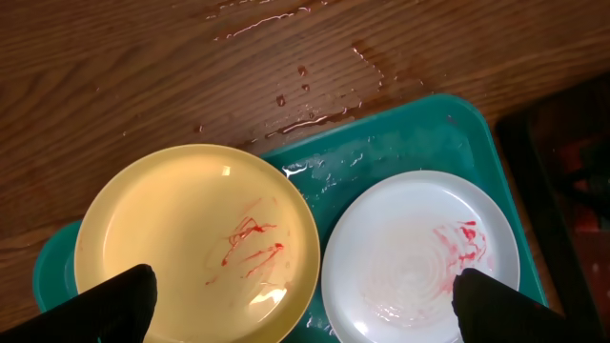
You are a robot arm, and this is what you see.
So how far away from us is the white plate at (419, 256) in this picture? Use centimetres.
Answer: Depth: 29.1 cm.
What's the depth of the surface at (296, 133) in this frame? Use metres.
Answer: It's 0.284 m away.
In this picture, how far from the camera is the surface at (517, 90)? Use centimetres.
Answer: Roughly 31.1 cm.
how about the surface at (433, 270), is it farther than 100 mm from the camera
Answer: yes
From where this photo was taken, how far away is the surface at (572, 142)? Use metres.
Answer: Depth: 0.312 m.
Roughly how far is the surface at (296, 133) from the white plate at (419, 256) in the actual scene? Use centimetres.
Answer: About 16.3 cm, straight-line.
